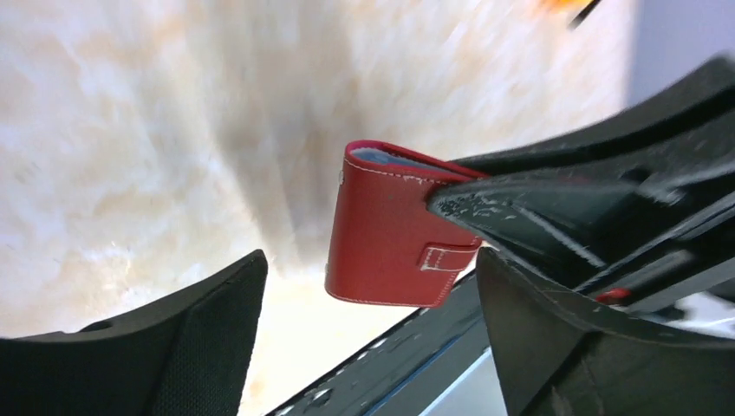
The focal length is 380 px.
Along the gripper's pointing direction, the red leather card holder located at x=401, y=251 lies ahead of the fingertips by 2.9 cm.
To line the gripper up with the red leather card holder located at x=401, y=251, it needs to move 1.5 cm right.
